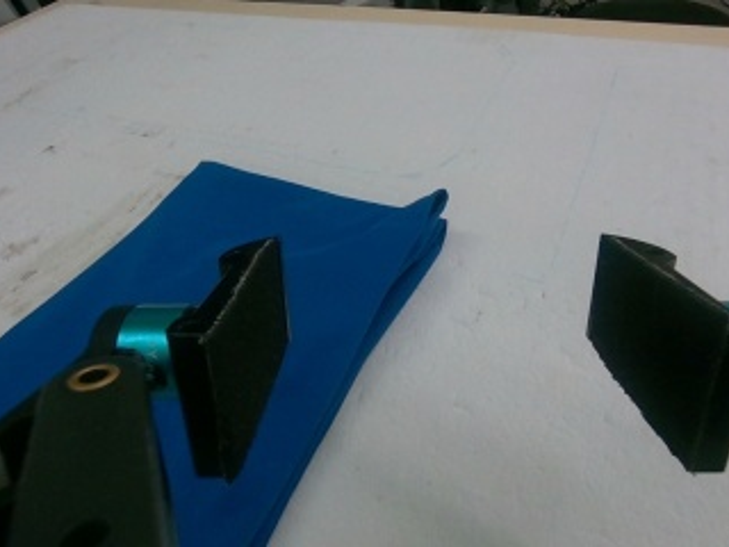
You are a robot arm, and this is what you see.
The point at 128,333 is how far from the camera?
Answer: 0.079 m.
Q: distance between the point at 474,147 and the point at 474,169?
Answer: 0.022 m.
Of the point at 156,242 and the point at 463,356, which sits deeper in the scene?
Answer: The point at 156,242.
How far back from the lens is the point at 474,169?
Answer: 0.279 m.
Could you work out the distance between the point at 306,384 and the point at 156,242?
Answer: 0.133 m.
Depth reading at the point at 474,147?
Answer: 0.293 m.
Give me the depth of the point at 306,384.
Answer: 0.195 m.
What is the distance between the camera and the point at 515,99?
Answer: 0.322 m.
